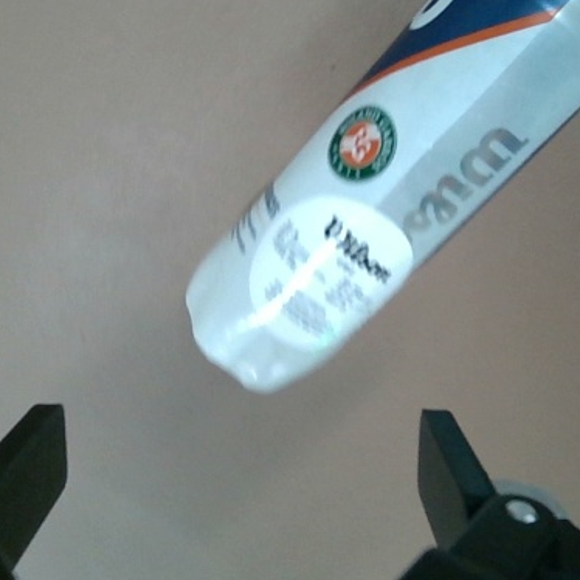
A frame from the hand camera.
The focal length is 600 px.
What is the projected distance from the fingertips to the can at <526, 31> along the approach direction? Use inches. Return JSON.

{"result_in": 1.3}

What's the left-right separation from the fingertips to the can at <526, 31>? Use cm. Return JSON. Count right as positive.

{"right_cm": 8.7}

